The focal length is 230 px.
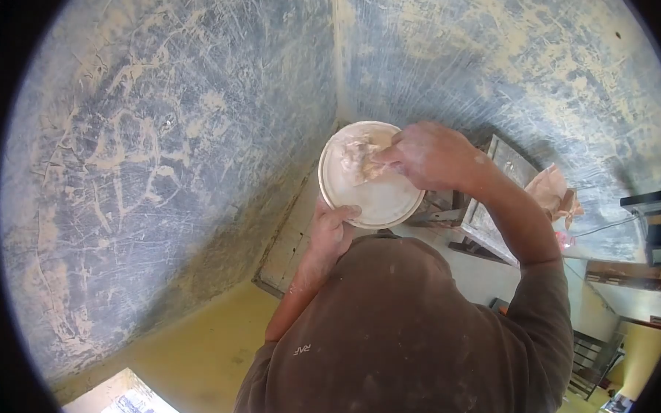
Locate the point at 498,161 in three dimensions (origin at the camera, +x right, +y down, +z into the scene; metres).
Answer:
(0.595, -0.166, 0.631)

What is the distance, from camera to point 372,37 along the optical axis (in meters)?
0.628

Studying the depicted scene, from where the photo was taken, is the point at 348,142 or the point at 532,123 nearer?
the point at 348,142

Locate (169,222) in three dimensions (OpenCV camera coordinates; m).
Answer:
(-0.383, 0.036, 0.435)

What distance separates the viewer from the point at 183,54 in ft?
0.809

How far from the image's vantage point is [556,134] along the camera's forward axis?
0.474 meters

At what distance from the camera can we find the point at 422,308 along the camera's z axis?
23.2 centimetres

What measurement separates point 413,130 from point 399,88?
2.499 feet

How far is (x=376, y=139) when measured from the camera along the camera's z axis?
0.358 m

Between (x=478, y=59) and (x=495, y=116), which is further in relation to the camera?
(x=495, y=116)

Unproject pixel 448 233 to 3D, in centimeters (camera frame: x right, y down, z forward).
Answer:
(82.9, 19.0, 143.3)

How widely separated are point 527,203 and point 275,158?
2.706 ft

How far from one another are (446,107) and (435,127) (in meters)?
0.731

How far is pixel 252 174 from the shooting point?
2.454 ft

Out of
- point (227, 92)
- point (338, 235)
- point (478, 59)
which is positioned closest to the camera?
point (338, 235)

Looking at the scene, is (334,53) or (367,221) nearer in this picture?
(367,221)

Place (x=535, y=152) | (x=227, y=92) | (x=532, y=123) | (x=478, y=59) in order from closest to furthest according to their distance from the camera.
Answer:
(x=227, y=92) < (x=478, y=59) < (x=532, y=123) < (x=535, y=152)

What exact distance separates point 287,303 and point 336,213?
190mm

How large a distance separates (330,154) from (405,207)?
152 millimetres

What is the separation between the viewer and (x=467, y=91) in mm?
637

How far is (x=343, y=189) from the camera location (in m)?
0.363

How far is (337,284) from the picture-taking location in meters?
0.353

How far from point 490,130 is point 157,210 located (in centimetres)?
117.5
